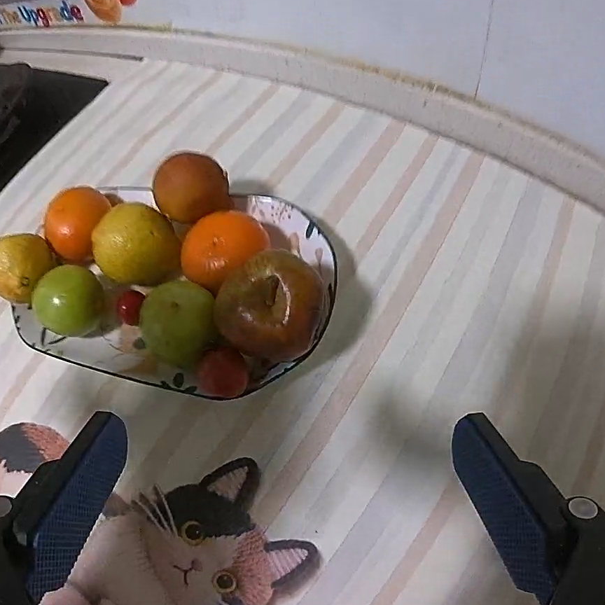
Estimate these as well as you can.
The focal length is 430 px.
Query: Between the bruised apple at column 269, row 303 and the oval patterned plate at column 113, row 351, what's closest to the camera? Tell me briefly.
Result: The bruised apple is closer.
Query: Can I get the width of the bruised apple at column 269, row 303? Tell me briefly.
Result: About 58 mm across.
